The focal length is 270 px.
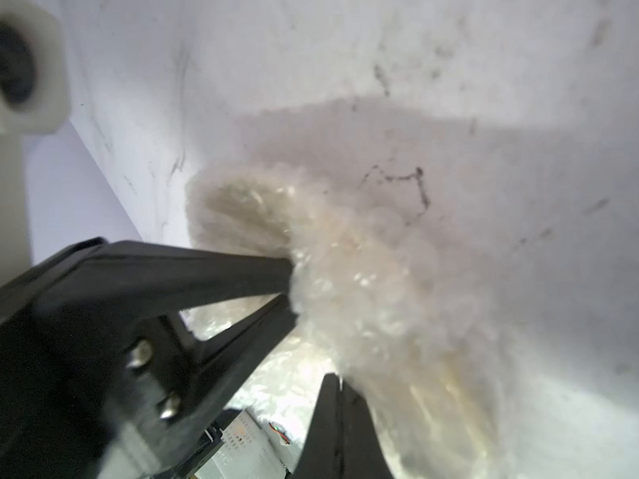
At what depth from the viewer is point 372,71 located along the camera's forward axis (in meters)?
0.07

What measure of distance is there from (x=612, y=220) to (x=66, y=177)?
653 millimetres

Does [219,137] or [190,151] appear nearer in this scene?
[219,137]

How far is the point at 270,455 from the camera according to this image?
71.3cm

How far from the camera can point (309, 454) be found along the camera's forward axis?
0.06m

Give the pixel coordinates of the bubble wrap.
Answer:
[374,290]

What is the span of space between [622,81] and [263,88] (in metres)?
0.09

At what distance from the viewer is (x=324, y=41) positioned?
7.0 centimetres

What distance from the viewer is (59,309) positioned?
7.8 cm

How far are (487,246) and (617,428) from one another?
0.06m

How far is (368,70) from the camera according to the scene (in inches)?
2.58

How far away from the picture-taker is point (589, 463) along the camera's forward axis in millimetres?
73

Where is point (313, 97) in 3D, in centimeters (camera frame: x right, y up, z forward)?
(-0.2, 4.0, 8.1)

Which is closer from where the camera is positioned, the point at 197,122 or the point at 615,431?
the point at 615,431

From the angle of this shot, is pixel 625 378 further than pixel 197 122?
No

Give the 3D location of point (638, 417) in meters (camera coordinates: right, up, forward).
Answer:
(0.076, -0.040, 0.059)

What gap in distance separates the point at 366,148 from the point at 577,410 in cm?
8.8

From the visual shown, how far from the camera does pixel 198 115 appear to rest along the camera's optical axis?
0.451 ft
